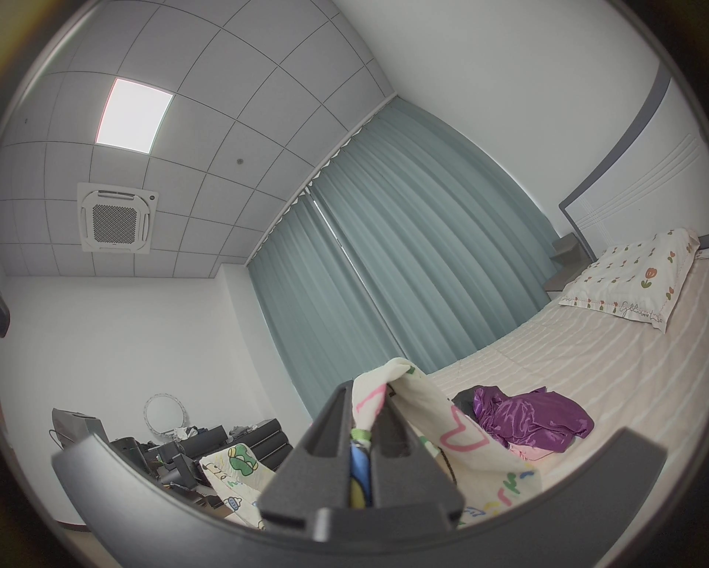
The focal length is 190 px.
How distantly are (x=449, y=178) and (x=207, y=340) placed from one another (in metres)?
3.47

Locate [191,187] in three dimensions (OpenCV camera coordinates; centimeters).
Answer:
(-168.6, -101.0, 147.4)

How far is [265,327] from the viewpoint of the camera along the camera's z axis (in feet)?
8.72

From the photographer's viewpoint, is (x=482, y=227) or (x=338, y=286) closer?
(x=482, y=227)

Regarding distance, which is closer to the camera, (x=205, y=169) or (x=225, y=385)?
(x=205, y=169)

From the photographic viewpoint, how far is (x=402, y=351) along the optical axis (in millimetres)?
1668

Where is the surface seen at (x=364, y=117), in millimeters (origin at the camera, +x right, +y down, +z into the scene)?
(127, -1964, 1810)

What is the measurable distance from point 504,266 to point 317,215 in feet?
6.57

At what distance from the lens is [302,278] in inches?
91.55

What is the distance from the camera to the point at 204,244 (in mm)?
2193

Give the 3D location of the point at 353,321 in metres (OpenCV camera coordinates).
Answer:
(-0.003, 0.381, 1.940)

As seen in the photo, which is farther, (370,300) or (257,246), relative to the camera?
(257,246)

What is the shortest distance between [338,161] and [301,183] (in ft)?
1.88

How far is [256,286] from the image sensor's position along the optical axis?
2.89 metres

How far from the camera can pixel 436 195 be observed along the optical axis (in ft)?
4.96

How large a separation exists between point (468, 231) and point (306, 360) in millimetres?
2277

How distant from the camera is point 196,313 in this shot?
2304 mm

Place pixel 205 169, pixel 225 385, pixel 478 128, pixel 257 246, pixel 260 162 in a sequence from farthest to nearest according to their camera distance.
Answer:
1. pixel 257 246
2. pixel 225 385
3. pixel 260 162
4. pixel 205 169
5. pixel 478 128

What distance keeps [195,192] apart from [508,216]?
9.774 feet

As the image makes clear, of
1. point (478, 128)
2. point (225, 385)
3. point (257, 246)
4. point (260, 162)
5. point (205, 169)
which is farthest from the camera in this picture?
point (257, 246)

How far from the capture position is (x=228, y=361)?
2.29 m

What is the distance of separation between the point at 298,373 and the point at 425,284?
6.465ft

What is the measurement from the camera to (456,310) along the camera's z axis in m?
1.45
